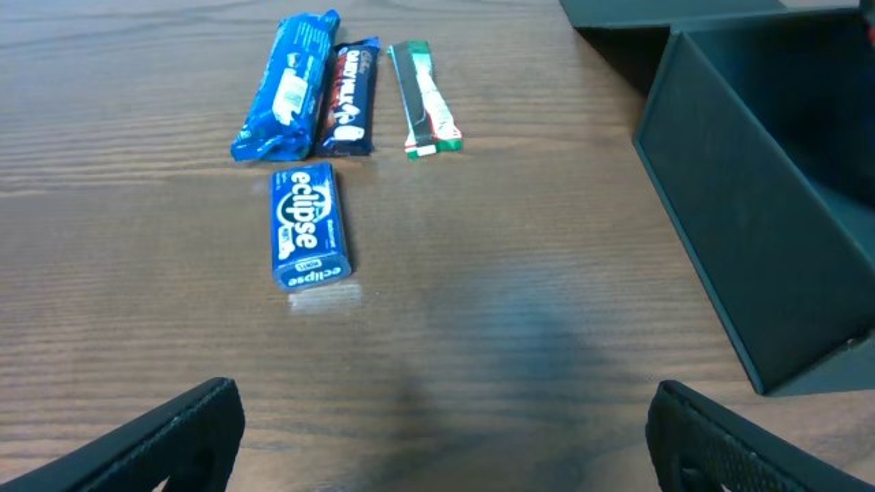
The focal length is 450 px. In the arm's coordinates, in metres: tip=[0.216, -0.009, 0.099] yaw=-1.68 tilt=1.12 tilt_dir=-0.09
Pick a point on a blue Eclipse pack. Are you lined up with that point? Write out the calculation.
Blue Eclipse pack: at (311, 258)
Where the gripper would land, going straight down: below the image
Error right in the image ≈ -0.072 m
Error up in the image ≈ 0.107 m
Image right, in the arm's axes = (cos(yaw), sin(yaw)) = (cos(-1.68), sin(-1.68)) = (-0.109, -0.994)
Image up, in the arm's axes = (-sin(yaw), cos(yaw)) = (0.994, -0.109)
Move = error right × image right + error up × image up = -0.072 × (-0.109, -0.994) + 0.107 × (0.994, -0.109) = (0.114, 0.060) m
Goal = tip + move = (0.216, -0.009) + (0.114, 0.060) = (0.330, 0.051) m
Length of the move = √(0.114² + 0.060²) = 0.129 m
Lined up (within 0.02 m)? 0.129 ≥ 0.02, so no
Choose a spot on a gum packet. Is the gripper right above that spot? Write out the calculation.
Gum packet: at (432, 135)
Where the gripper would land, going straight down: below the image
Error right in the image ≈ -0.010 m
Error up in the image ≈ 0.215 m
Image right, in the arm's axes = (cos(yaw), sin(yaw)) = (cos(-1.68), sin(-1.68)) = (-0.109, -0.994)
Image up, in the arm's axes = (-sin(yaw), cos(yaw)) = (0.994, -0.109)
Move = error right × image right + error up × image up = -0.010 × (-0.109, -0.994) + 0.215 × (0.994, -0.109) = (0.215, -0.013) m
Goal = tip + move = (0.216, -0.009) + (0.215, -0.013) = (0.431, -0.022) m
Length of the move = √(0.215² + (-0.013)²) = 0.215 m
Lined up (within 0.02 m)? 0.215 ≥ 0.02, so no
